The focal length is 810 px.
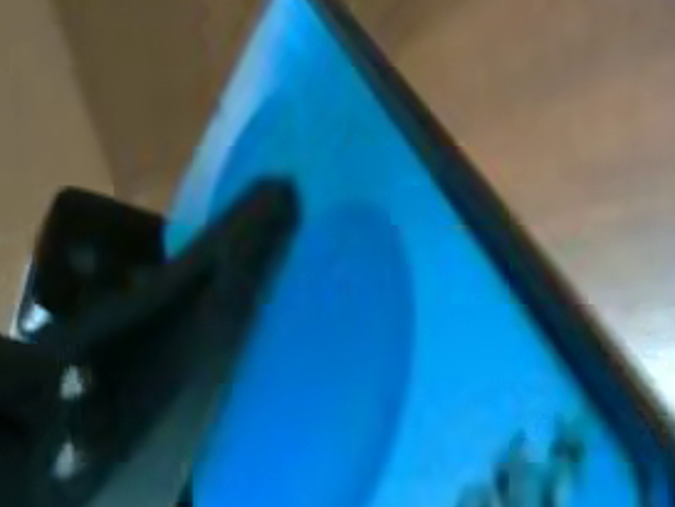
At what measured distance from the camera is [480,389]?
8.5cm

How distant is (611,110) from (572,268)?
0.217ft

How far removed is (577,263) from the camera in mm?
334

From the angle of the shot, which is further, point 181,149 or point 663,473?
point 181,149

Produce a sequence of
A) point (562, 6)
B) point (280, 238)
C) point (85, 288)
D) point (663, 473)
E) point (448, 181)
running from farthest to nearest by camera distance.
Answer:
point (562, 6) > point (85, 288) > point (280, 238) > point (448, 181) > point (663, 473)

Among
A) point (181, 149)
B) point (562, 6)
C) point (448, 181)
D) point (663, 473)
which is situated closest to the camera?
point (663, 473)

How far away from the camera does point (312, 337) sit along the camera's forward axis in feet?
0.40

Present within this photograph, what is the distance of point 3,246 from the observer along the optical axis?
77.4 cm

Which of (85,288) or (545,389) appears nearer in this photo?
(545,389)

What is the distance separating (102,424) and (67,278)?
0.240ft

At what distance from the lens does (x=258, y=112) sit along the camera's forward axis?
17.0 cm

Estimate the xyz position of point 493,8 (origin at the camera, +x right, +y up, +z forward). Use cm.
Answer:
(5.8, 9.5, 33.0)

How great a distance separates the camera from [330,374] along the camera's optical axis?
114mm

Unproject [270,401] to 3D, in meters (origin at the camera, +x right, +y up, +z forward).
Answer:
(-0.011, -0.024, 0.129)

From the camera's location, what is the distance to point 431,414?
9.1 cm

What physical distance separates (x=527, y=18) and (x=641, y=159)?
0.222 ft

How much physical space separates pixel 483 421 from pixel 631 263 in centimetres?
24.6

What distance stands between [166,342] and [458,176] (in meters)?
0.08

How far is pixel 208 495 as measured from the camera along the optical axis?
14.1cm

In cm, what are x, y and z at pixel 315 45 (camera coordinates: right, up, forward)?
(-0.5, 3.9, 15.2)

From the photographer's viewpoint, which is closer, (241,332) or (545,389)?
(545,389)

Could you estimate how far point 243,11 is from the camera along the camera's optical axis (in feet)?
1.59

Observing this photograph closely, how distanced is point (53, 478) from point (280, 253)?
0.07 meters
